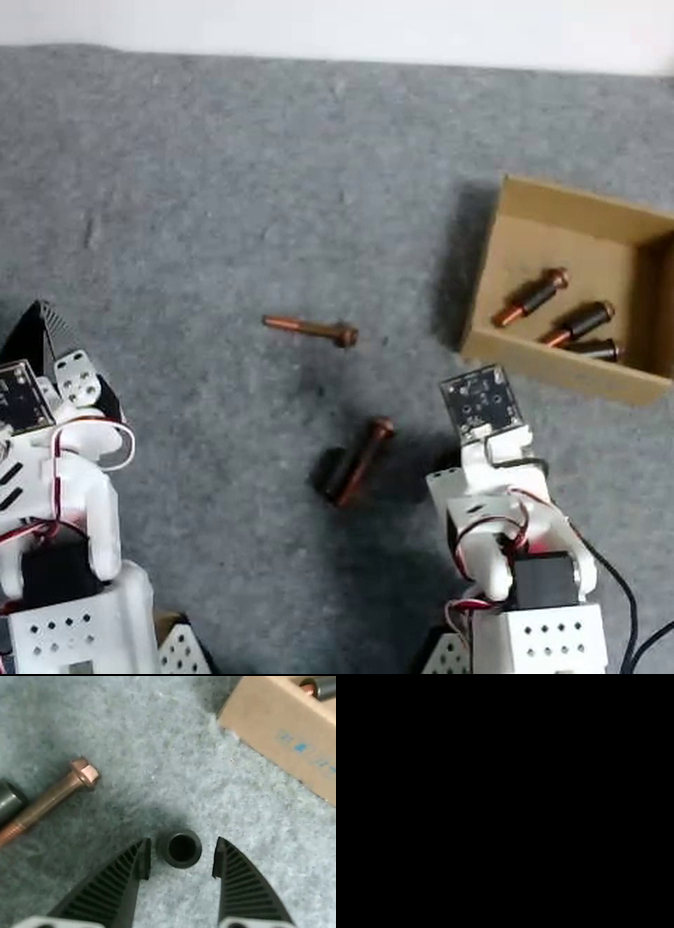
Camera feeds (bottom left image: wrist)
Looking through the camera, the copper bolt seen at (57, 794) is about 127 mm away.
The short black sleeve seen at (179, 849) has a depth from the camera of 130 mm.
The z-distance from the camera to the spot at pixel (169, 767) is 148 mm.
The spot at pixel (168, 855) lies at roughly 123 mm from the camera.
